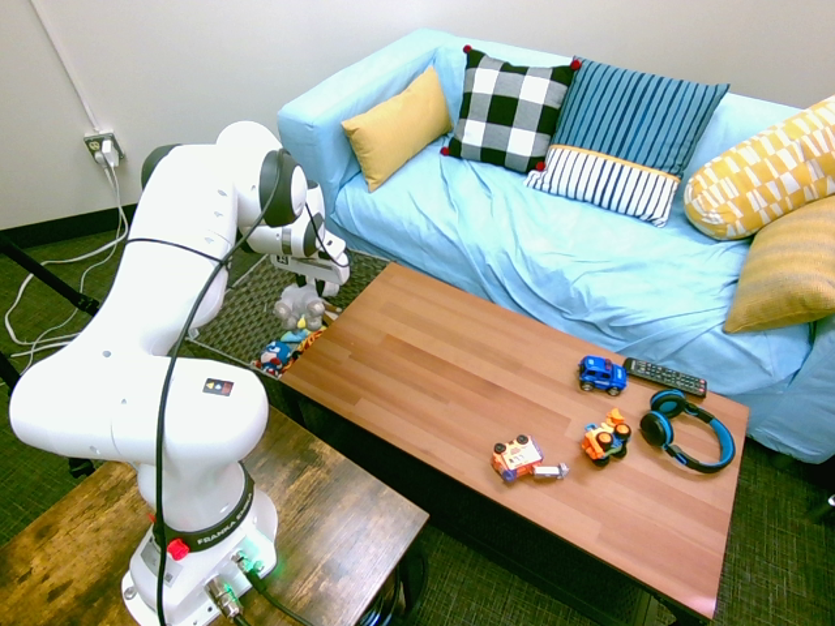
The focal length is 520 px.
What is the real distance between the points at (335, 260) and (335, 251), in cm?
2.6
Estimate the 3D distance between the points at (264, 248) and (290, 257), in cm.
19.0
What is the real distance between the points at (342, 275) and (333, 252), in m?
0.079
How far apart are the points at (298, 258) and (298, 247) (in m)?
0.194
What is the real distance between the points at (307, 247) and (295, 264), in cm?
21.8
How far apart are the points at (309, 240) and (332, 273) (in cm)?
19.9
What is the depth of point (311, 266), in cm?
127.0
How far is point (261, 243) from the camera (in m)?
1.071
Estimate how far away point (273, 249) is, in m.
1.084
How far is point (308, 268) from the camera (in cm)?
127.7
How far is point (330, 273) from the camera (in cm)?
126.4
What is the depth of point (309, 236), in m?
1.069
